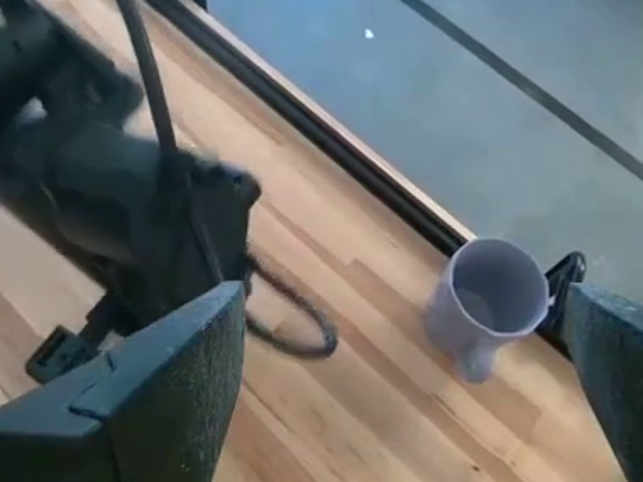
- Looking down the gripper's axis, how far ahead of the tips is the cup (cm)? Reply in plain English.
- Approx. 34.8 cm.
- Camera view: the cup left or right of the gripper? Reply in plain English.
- Right, as far as I can tell.
